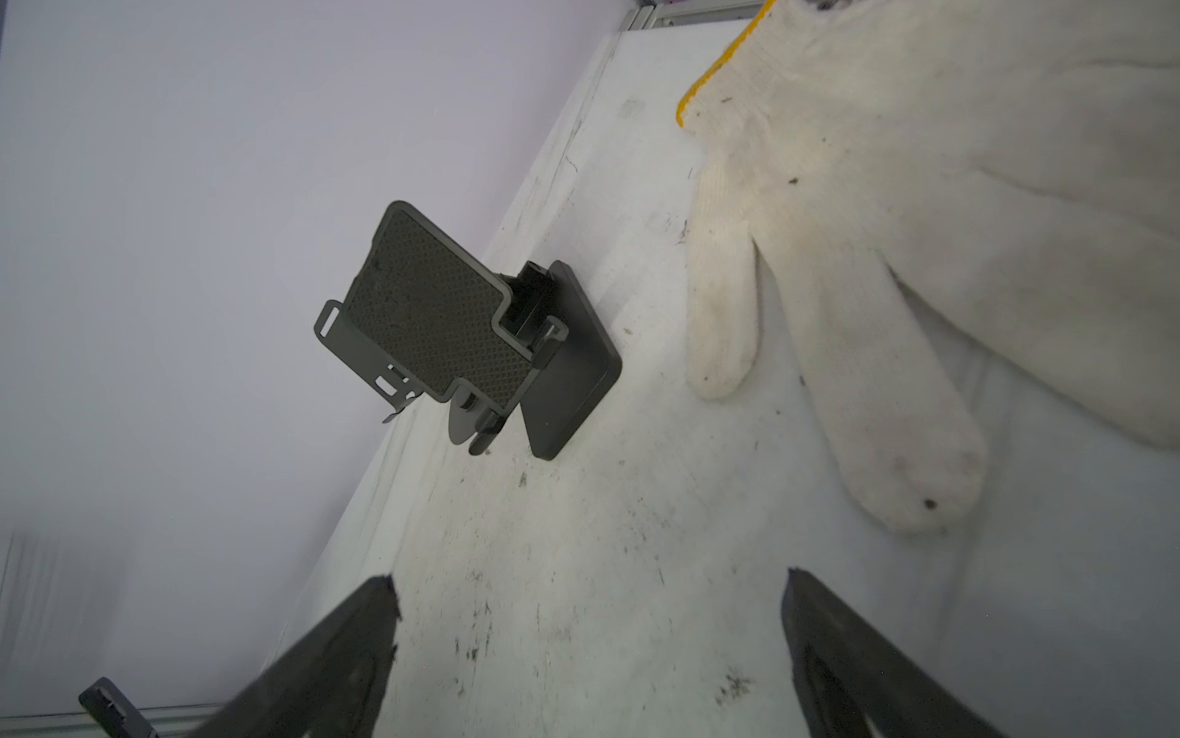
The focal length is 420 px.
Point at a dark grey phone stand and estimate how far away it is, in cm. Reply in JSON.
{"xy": [444, 329], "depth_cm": 19.7}
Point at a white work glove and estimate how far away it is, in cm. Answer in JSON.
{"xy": [948, 142], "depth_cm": 11.7}
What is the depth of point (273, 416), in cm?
49.3
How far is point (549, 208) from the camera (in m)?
0.343
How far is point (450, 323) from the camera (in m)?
0.195
